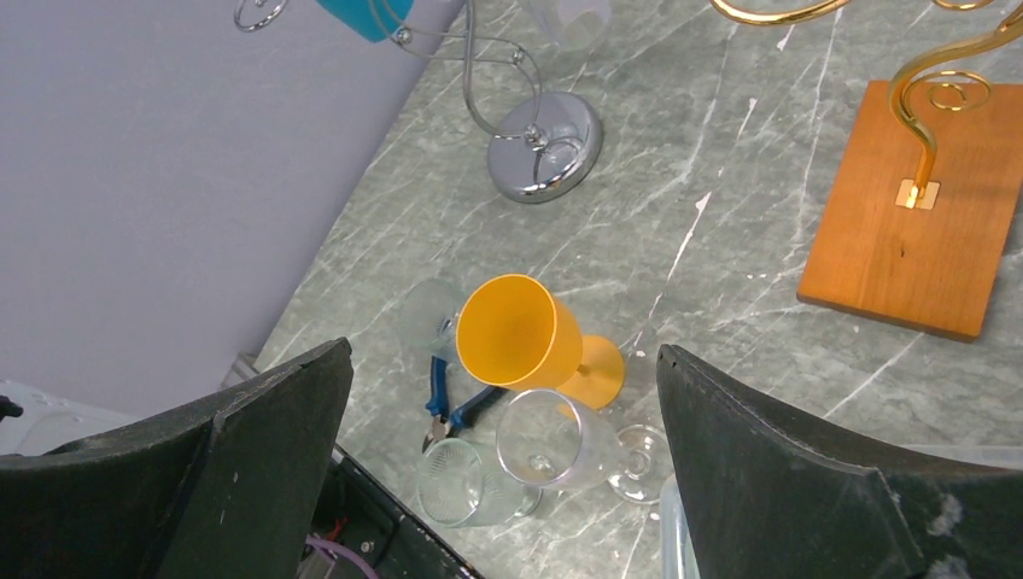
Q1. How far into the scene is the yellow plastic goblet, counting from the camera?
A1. Roughly 0.436 m from the viewpoint.

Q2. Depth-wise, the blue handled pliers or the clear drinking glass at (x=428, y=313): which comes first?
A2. The blue handled pliers, it seems.

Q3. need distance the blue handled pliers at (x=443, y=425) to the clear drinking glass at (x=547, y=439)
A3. Looks like 0.278 m.

